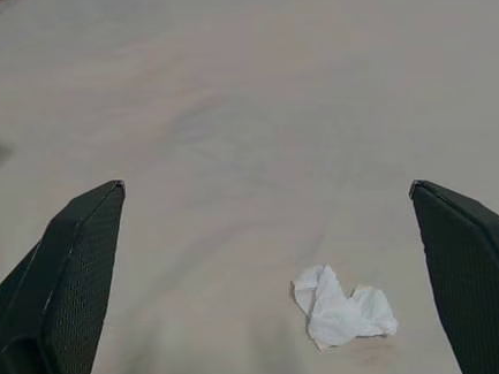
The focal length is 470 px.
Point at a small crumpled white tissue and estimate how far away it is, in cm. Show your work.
Location: (343, 307)
Edge pixels: (305, 320), (379, 290)
Span in pixels = sqrt((379 - 305)**2 + (320 - 290)**2) = 80 px
Physical span ~ 5.5 cm
Distance from the camera = focal length * physical span / span in pixels = 470 * 5.5 / 80 = 32.3 cm
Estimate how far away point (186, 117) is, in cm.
48.3
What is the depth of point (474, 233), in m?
0.083
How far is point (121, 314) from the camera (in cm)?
31.9
